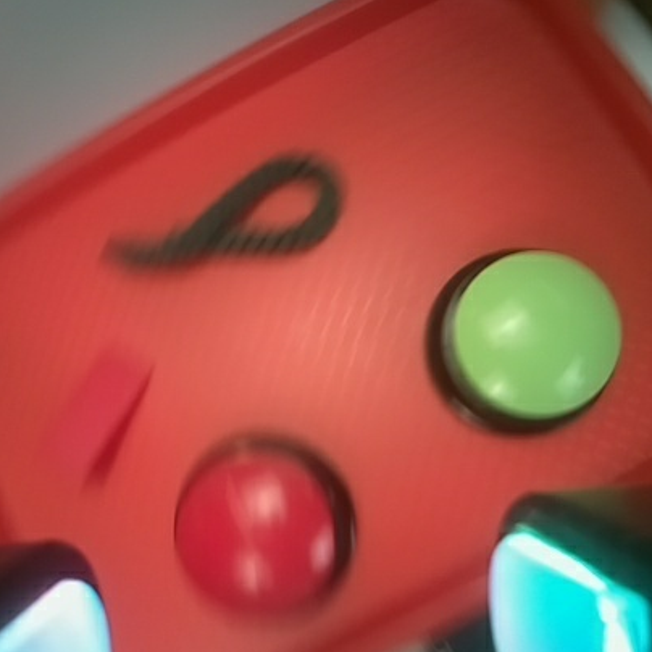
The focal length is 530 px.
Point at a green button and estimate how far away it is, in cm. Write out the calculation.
Pixel: (533, 328)
Edges: (446, 334), (620, 334)
Span in pixels = 620 - 446 = 174 px
Actual span ≈ 7.7 cm
Distance from the camera = focal length * actual span / span in pixels = 530 * 7.7 / 174 = 23.5 cm
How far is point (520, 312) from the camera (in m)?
0.23
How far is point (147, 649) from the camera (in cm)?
26.5
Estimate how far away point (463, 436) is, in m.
0.26
